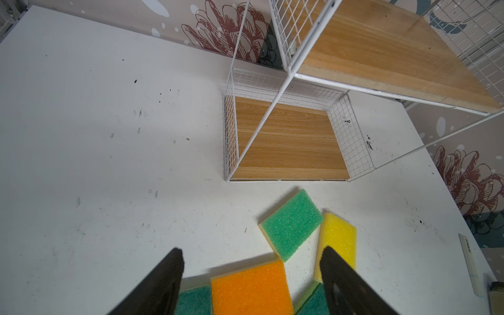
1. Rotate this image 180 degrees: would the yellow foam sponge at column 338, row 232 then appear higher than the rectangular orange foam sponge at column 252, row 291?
no
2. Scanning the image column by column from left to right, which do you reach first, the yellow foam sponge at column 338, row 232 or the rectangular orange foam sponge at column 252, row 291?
the rectangular orange foam sponge
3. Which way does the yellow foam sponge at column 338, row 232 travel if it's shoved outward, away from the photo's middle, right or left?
right
